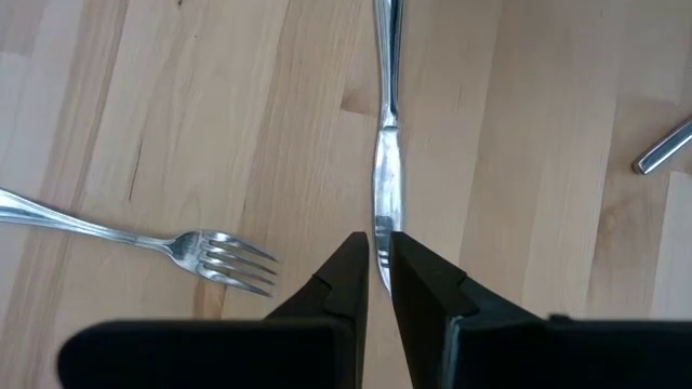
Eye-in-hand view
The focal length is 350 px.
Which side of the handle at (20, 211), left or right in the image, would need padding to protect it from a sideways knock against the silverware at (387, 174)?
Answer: right
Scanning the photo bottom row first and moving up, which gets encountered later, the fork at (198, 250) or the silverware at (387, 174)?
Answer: the silverware
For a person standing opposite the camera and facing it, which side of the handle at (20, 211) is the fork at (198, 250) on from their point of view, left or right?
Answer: left
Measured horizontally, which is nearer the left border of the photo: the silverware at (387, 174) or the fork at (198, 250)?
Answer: the fork
